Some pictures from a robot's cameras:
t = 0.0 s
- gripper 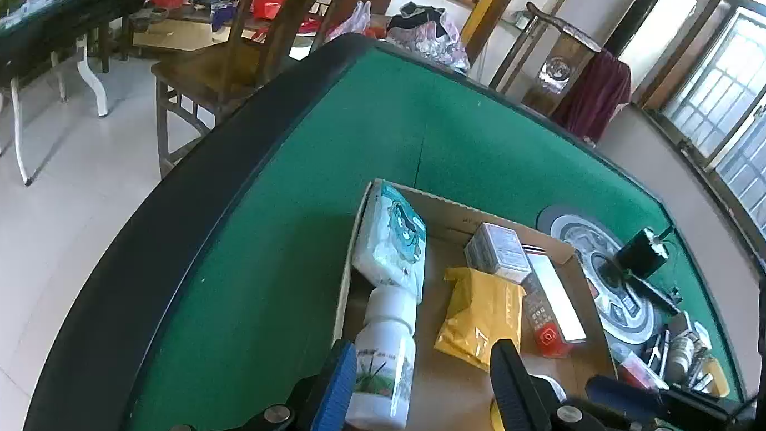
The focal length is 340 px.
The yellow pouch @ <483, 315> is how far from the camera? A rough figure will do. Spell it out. Twenty-one centimetres
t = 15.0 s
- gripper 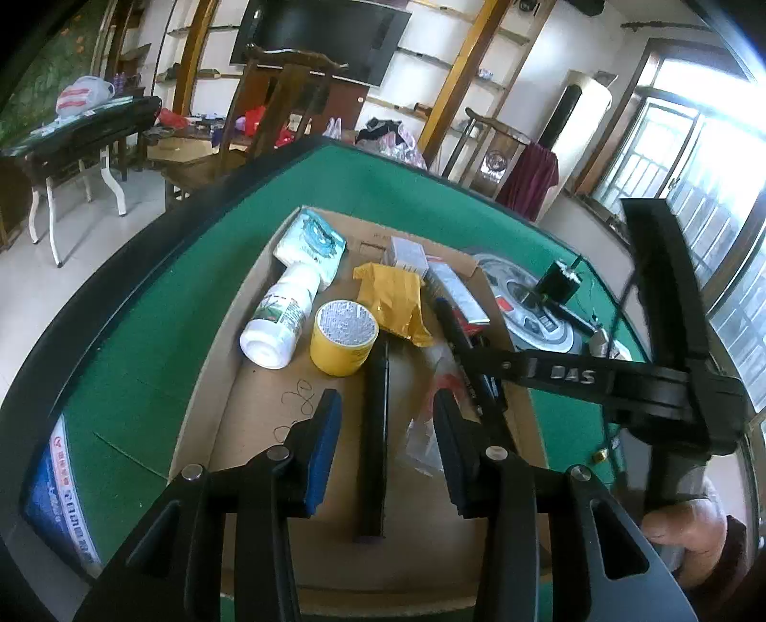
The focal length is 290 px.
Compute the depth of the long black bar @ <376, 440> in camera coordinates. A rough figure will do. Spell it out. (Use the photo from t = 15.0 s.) Fifteen centimetres
